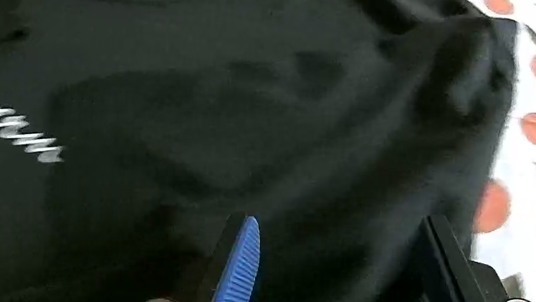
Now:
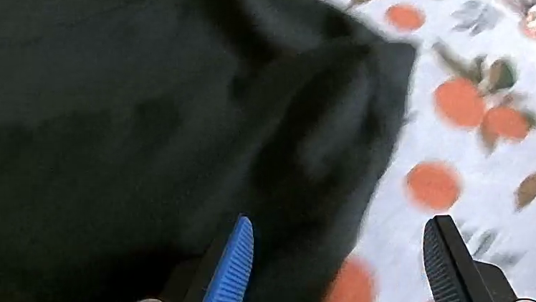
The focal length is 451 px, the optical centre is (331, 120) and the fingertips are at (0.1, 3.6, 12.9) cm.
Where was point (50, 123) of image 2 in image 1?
[206, 68]
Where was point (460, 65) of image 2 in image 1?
out of view
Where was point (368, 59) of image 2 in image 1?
[489, 28]
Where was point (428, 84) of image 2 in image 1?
[526, 55]
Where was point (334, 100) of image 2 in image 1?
[469, 57]
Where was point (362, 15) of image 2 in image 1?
out of view
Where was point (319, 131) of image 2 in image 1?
[463, 80]
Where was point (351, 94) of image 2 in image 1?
[482, 53]
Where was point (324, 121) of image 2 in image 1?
[465, 73]
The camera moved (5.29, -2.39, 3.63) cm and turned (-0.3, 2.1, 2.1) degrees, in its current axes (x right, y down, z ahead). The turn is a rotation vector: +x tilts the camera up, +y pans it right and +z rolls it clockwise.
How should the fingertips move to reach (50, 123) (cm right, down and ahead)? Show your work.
Match in image 1: (206, 68)
Lens distortion: too large to triangulate
Depth ≈ 16.1 cm
Right of the camera ≈ -11.6 cm
Down from the camera ≈ 0.1 cm
Offset = (right, down, depth) − fingertips = (-11.6, 0.1, 16.1) − (0.1, 3.6, 12.9) = (-11.7, -3.5, 3.2) cm
Between the fingers? no
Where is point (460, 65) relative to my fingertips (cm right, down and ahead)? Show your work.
Match in image 1: out of view, so can't triangulate
Depth ≈ 20.7 cm
Right of the camera ≈ 6.1 cm
Down from the camera ≈ -2.6 cm
Offset = (right, down, depth) − fingertips = (6.1, -2.6, 20.7) − (0.1, 3.6, 12.9) = (6.0, -6.2, 7.8) cm
Between the fingers? no
